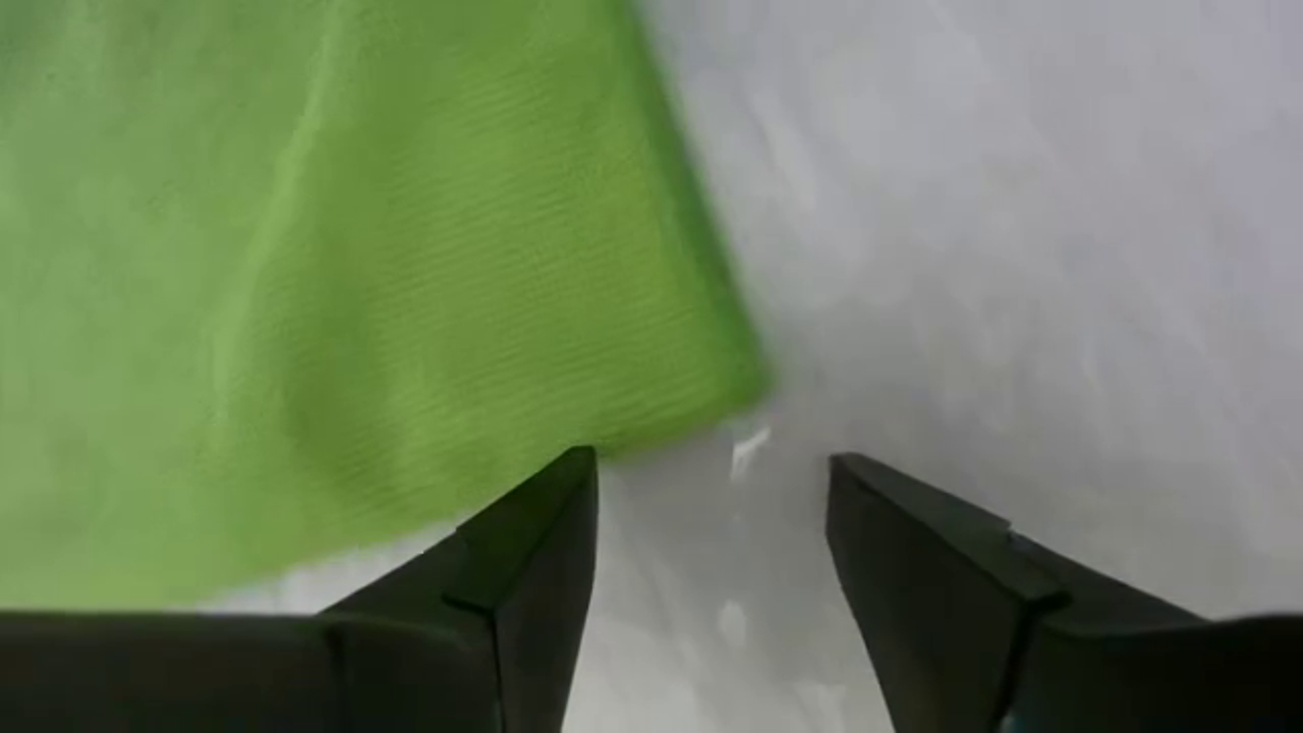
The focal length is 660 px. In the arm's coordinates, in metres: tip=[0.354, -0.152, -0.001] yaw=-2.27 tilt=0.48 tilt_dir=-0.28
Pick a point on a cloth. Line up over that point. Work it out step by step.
Cloth: pixel (363, 271)
Spot straight below the gripper: (720, 487)
Offset right in the picture ≈ -0.065 m
Offset up in the picture ≈ 0.039 m
Picture right, in the arm's axes = (cos(yaw), sin(yaw)) = (cos(-2.27), sin(-2.27)) = (-0.644, -0.765)
Picture up, in the arm's axes = (-sin(yaw), cos(yaw)) = (0.765, -0.644)
Move = offset right * picture right + offset up * picture up = -0.065 * (-0.644, -0.765) + 0.039 * (0.765, -0.644) = (0.072, 0.025) m
Goal = tip + move = (0.354, -0.152) + (0.072, 0.025) = (0.426, -0.127) m
Distance to move = sqrt(0.072^2 + 0.025^2) = 0.076 m
Lined up already (within 0.02 m)? 0.076 >= 0.02, so no
